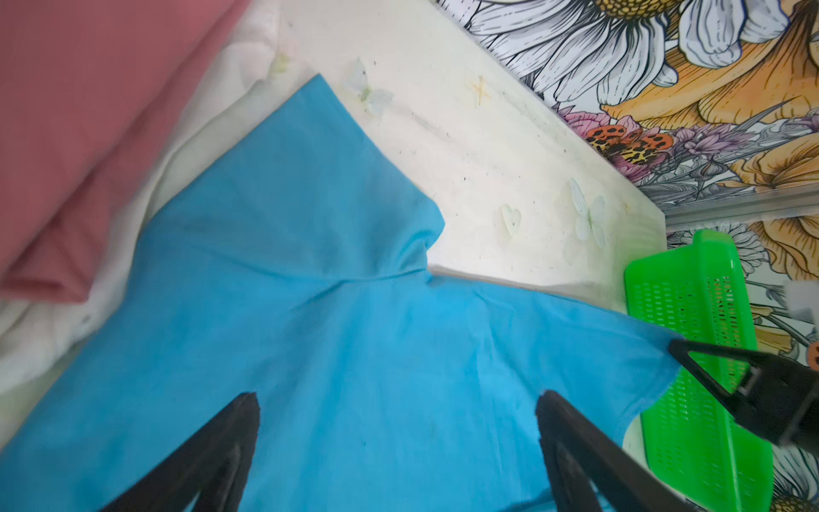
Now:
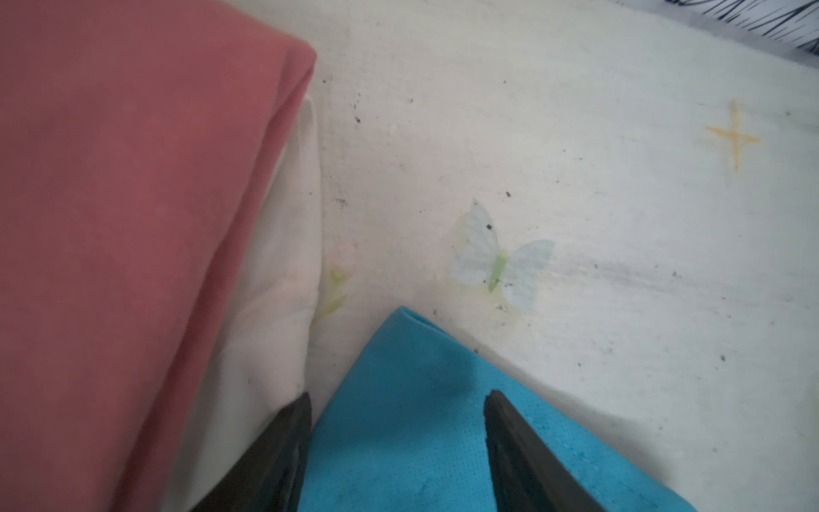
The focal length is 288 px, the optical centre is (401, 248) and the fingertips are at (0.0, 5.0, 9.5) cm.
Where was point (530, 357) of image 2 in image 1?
[377, 138]
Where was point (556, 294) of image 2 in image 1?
[393, 117]
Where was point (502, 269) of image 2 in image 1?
[368, 94]
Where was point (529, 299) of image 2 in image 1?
[379, 113]
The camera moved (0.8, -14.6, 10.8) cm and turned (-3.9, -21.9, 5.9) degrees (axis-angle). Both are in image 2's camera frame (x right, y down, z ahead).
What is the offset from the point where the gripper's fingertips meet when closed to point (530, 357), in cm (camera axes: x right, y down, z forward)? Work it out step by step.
In image 1: (377, 138)
Lens distortion: small
With the camera's turn undone = (377, 138) rotated by (3.9, 21.9, -5.9) degrees = (477, 108)
Shift in y = 108 - 357 = -249 px
Pixels from centre = 108 - 248 = -140 px
Depth = (focal length * move down - pixels from centre * move ahead) / shift = (288 * (-14.6) - (-140) * 10.8) / (-249) = (-4204.8 - (-1512)) / (-249) = -2692.8 / (-249) = 10.8 cm
Right of the camera ~ 4.9 cm
Down from the camera ~ 3.9 cm
From the fingertips = (right, down, depth) - fingertips = (4.9, 3.9, 10.8) - (0.0, 5.0, 9.5) = (4.9, -1.1, 1.3) cm
Would closing now pinch that exact spot? no
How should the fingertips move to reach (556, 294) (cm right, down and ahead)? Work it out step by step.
In image 1: (393, 117)
Lens distortion: small, but non-square pixels can throw off triangulation
Estimated depth ~ 12.2 cm
Right of the camera = (x - centre x) * depth / focal length = (556 - 401) * 12.2 / 288 = 6.6 cm
Down from the camera = (y - centre y) * depth / focal length = (294 - 248) * 12.2 / 288 = 1.9 cm
From the fingertips = (right, down, depth) - fingertips = (6.6, 1.9, 12.2) - (0.0, 5.0, 9.5) = (6.6, -3.1, 2.7) cm
Would closing now pinch that exact spot? no
